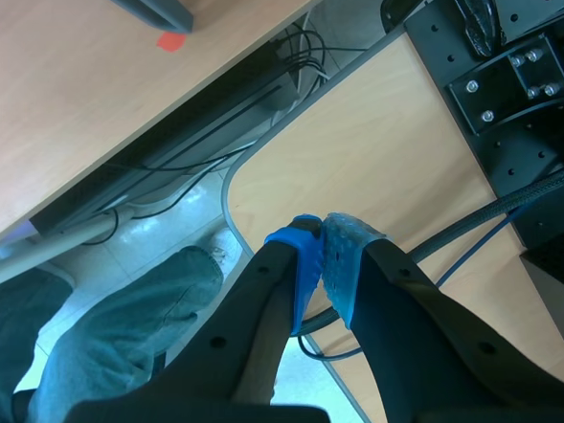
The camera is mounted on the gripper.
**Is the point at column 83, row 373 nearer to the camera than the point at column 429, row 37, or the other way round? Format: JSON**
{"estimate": "point at column 429, row 37"}

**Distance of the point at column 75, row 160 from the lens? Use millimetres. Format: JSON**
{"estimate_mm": 413}

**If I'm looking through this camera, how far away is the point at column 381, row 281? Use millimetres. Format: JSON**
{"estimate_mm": 94}

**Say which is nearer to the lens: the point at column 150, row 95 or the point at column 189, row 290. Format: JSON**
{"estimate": "point at column 150, row 95"}

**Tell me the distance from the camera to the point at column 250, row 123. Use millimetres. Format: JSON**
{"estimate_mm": 850}

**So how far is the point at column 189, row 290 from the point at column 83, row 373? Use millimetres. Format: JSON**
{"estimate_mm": 338}

